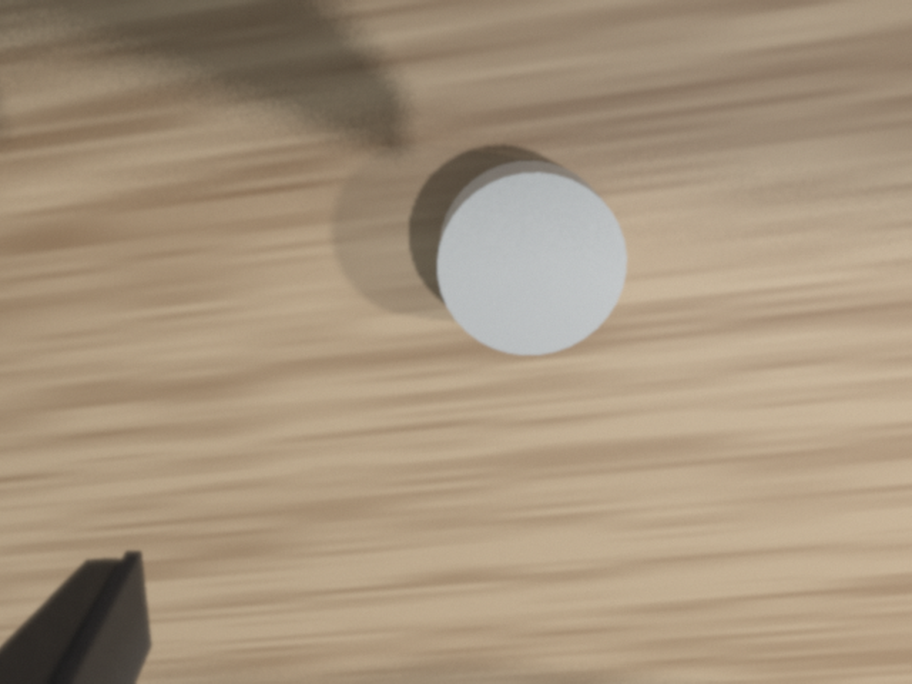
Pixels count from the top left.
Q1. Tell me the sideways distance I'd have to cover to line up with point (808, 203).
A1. 0.073 m right

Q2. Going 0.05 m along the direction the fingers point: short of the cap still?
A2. yes

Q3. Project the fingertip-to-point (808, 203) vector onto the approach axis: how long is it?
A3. about 0.128 m

